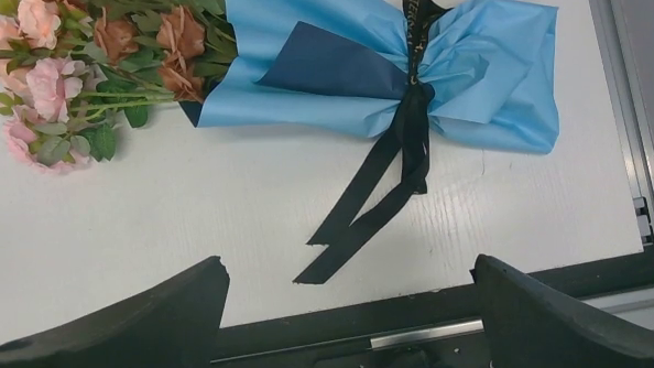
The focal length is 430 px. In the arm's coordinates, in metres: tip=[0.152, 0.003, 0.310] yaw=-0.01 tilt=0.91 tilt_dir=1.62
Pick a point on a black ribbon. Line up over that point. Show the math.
Black ribbon: pixel (413, 148)
Going straight down, the gripper lands at: (375, 234)
Offset right in the picture ≈ 0.035 m
Offset up in the picture ≈ 0.079 m
Picture right, in the arm's axes = (cos(yaw), sin(yaw)) = (cos(-0.01), sin(-0.01)) = (1.000, -0.010)
Picture up, in the arm's axes = (-sin(yaw), cos(yaw)) = (0.010, 1.000)
Move = offset right * picture right + offset up * picture up = 0.035 * (1.000, -0.010) + 0.079 * (0.010, 1.000) = (0.036, 0.079) m
Goal = tip + move = (0.152, 0.003) + (0.036, 0.079) = (0.188, 0.082) m
Length of the move = sqrt(0.036^2 + 0.079^2) = 0.087 m
Lined up already (within 0.02 m)? 0.087 >= 0.02, so no
